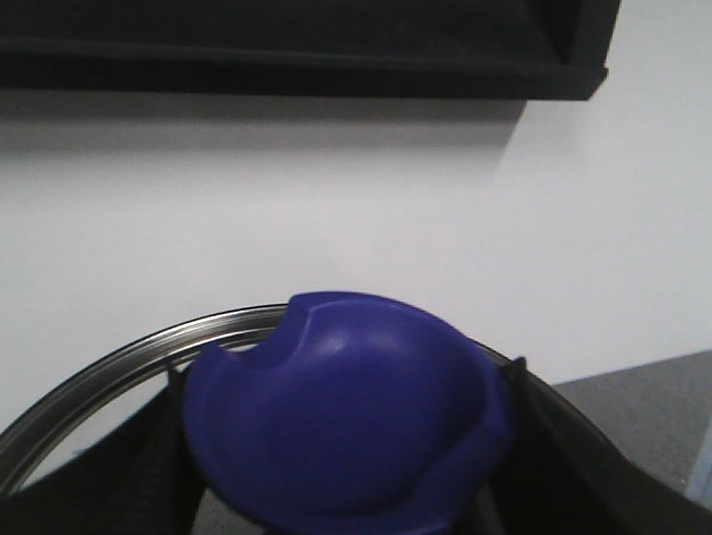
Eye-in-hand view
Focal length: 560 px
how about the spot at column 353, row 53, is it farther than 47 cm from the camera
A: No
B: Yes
A: No
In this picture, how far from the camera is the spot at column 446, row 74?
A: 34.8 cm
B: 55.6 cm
A: 34.8 cm
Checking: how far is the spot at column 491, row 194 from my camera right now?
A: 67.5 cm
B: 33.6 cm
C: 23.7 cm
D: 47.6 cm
D: 47.6 cm
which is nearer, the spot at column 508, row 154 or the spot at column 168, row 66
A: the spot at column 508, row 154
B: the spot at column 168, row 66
B: the spot at column 168, row 66
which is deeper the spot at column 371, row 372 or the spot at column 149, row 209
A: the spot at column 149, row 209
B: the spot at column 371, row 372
A: the spot at column 149, row 209
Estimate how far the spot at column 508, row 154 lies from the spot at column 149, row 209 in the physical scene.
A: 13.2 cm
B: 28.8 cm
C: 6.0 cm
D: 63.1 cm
B: 28.8 cm
